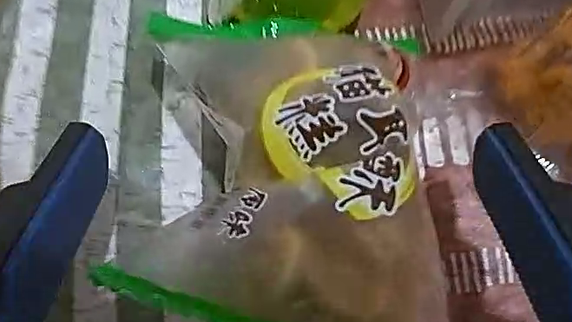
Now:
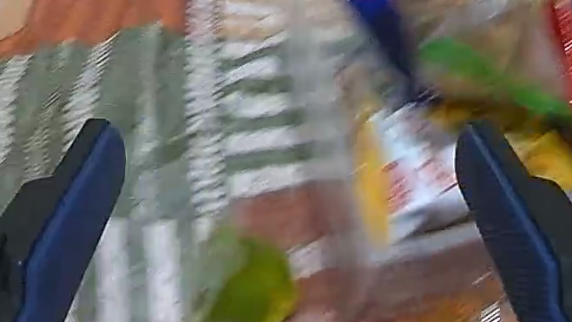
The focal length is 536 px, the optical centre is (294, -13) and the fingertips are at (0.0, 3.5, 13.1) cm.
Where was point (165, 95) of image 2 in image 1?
out of view
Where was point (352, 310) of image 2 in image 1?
[447, 24]
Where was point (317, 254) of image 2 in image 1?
out of view
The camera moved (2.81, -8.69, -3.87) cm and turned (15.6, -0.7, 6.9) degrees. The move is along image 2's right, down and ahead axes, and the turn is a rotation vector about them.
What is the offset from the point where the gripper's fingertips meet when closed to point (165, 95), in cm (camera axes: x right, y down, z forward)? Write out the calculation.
Same point in image 1: out of view, so can't triangulate
Depth ≈ 28.5 cm
Right of the camera ≈ -7.1 cm
Down from the camera ≈ 5.9 cm
From the fingertips = (right, down, depth) - fingertips = (-7.1, 5.9, 28.5) - (0.0, 3.5, 13.1) = (-7.1, 2.4, 15.4) cm
Would closing now pinch that exact spot? no
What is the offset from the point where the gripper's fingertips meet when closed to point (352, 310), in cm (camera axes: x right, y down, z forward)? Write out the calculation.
Same point in image 1: (447, 24)
Lens distortion: too large to triangulate
Depth ≈ 19.4 cm
Right of the camera ≈ 2.4 cm
Down from the camera ≈ 13.5 cm
From the fingertips = (right, down, depth) - fingertips = (2.4, 13.5, 19.4) - (0.0, 3.5, 13.1) = (2.4, 10.0, 6.3) cm
Would closing now pinch that exact spot? no
